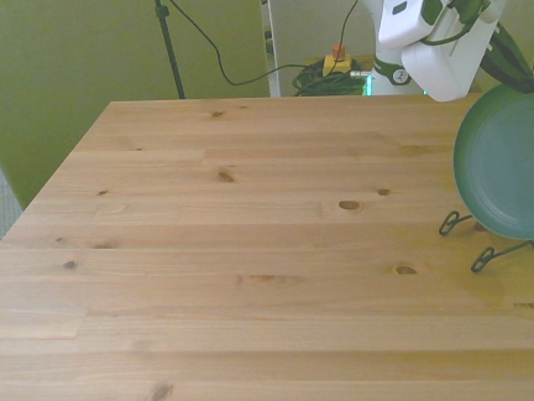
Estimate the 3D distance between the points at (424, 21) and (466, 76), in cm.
8.2
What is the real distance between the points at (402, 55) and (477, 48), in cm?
8.5
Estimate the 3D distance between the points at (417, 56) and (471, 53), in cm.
6.8
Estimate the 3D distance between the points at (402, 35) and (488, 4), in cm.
12.9
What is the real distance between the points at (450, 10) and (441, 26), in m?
0.023
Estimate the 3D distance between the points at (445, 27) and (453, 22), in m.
0.022
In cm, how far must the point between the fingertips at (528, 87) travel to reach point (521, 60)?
3.9
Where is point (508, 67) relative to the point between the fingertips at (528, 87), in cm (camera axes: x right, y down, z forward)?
-3.6, -2.0, -3.3
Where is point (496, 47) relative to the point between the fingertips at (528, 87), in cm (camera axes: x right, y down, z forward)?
-5.3, -4.1, -4.0
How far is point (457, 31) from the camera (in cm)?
51.1
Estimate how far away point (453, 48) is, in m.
0.501
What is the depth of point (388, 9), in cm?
51.5
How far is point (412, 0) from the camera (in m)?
0.481
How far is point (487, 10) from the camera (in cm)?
53.6
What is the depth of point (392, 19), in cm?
50.1
